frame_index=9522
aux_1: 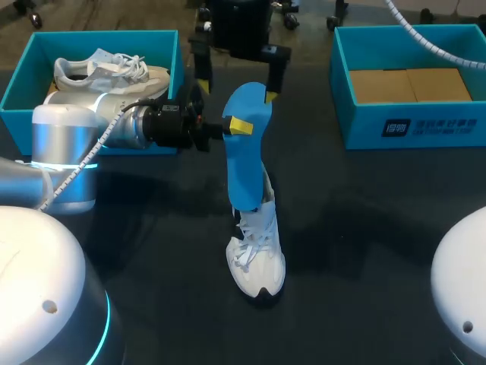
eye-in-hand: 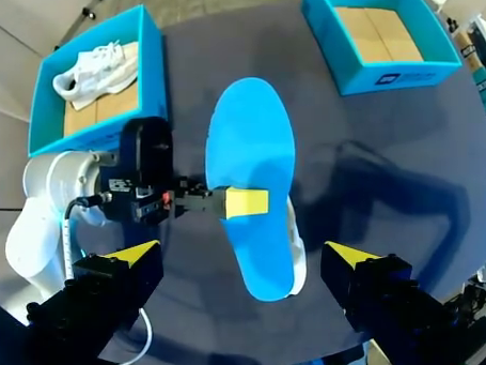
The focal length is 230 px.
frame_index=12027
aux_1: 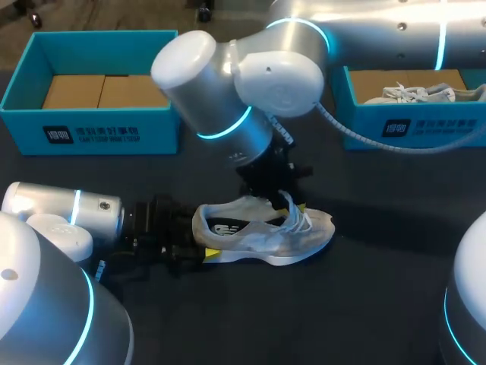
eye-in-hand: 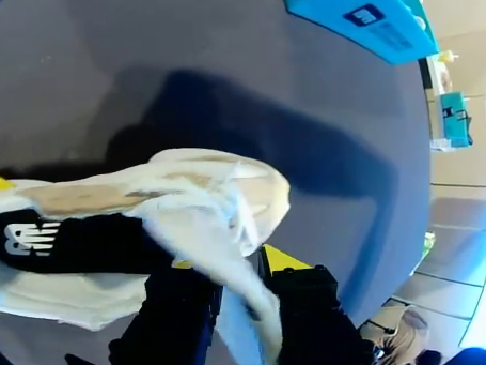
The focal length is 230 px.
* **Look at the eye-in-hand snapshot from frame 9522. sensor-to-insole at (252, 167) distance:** 0.21 m
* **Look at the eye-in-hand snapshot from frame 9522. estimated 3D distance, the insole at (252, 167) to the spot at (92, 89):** 0.51 m
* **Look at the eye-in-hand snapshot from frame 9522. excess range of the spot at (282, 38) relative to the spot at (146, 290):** 0.40 m
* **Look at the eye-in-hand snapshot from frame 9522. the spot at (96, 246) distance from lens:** 0.49 m
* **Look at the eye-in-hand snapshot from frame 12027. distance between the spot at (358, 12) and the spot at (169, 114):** 0.30 m
